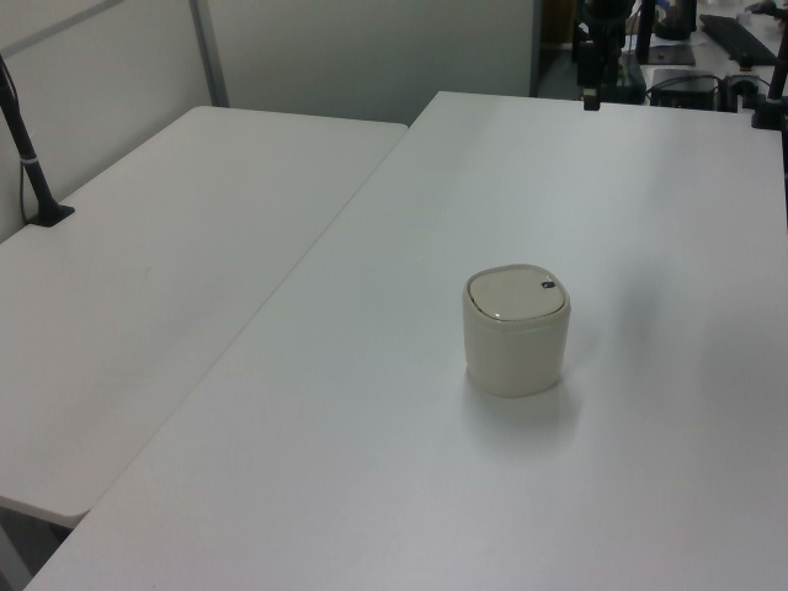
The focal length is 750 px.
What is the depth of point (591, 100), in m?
1.039
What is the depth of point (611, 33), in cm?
103.0
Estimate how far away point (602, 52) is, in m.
1.016
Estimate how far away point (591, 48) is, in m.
0.984
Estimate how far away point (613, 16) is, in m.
0.982
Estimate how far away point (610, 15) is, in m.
0.981
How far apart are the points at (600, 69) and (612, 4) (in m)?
0.084
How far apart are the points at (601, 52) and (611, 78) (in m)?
0.104
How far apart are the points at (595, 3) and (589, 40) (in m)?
0.048
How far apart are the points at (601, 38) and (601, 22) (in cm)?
2.1
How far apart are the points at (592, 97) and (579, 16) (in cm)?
10.8
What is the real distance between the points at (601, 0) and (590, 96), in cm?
12.5
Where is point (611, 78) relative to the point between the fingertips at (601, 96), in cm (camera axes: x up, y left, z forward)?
3.3, -2.1, 2.2
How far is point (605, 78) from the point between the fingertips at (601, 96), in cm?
4.5
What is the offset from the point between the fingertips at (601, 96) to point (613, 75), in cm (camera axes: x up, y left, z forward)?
3.6, -2.3, 1.8
